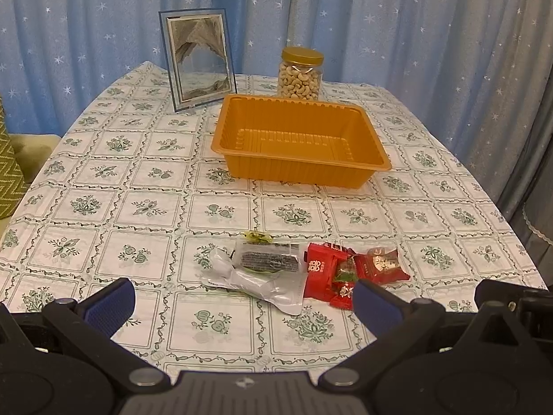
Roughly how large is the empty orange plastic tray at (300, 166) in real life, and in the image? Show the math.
Real size ≈ 27.2 cm
Edges: (214, 132), (384, 148)
Size in the image = √((384 − 214)² + (148 − 132)²) = 171 px
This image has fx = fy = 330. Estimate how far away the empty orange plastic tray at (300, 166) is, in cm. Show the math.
Depth = focal length × real size ÷ size in the image = 330 × 27.2 ÷ 171 = 52.5 cm
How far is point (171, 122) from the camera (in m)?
0.660
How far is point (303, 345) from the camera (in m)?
0.307
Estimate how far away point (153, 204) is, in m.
0.464
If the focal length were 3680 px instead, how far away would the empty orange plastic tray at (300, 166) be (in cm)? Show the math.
Depth = focal length × real size ÷ size in the image = 3680 × 27.2 ÷ 171 = 585.4 cm
